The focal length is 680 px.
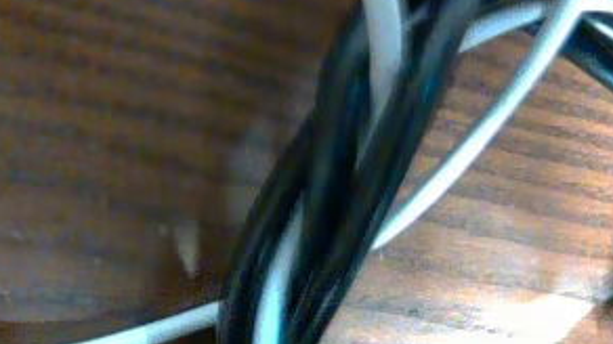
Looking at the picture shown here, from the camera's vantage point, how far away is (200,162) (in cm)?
8.6

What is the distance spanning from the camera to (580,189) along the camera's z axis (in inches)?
4.58

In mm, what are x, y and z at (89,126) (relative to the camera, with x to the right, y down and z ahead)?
(-26, -5, 79)

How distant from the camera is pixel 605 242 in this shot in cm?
12.4

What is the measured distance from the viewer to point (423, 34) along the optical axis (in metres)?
0.082

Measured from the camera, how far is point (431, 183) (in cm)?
10.0

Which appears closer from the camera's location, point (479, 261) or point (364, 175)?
point (364, 175)

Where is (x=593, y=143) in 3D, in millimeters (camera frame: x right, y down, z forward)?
(46, -5, 113)

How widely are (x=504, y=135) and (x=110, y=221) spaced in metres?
0.059

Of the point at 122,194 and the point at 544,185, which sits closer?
the point at 122,194

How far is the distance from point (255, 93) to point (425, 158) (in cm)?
2.9

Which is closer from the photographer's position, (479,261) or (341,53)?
(341,53)

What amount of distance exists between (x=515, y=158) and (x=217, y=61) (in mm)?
51

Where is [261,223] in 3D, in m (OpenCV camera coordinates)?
(-0.006, 0.006, 0.086)

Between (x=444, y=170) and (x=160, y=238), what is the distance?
4.1 centimetres

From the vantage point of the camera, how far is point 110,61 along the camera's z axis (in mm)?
77

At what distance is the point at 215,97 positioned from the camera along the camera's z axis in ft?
0.275

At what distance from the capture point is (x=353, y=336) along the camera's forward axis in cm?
10.9

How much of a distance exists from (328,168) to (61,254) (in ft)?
0.115

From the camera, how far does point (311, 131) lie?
0.280 ft
